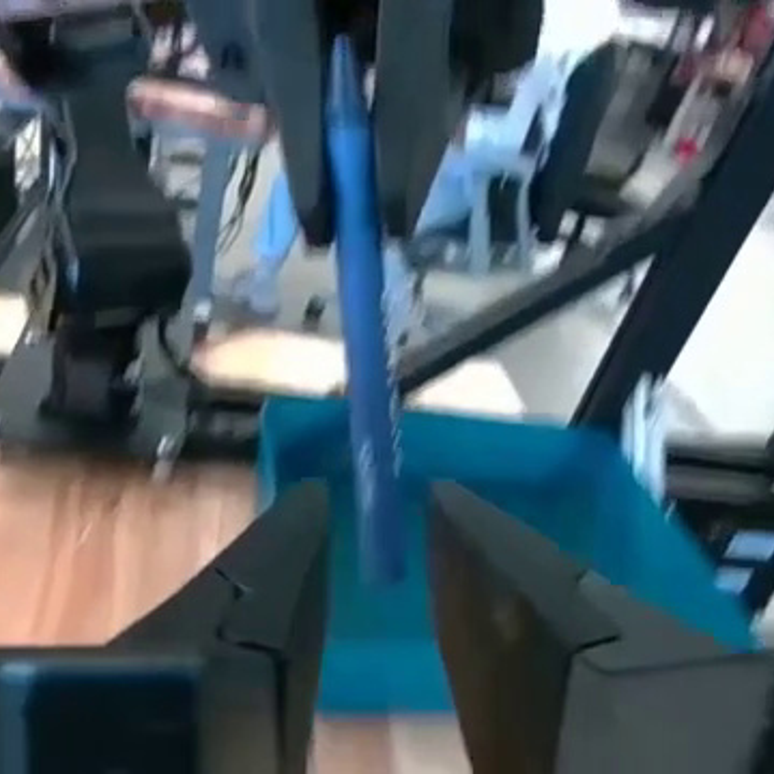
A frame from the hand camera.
the dark blue bin @ (545, 469) axial distance ahead of gripper - 35.6 cm.
the dark blue bin @ (545, 469) lateral side relative to the gripper - Right.
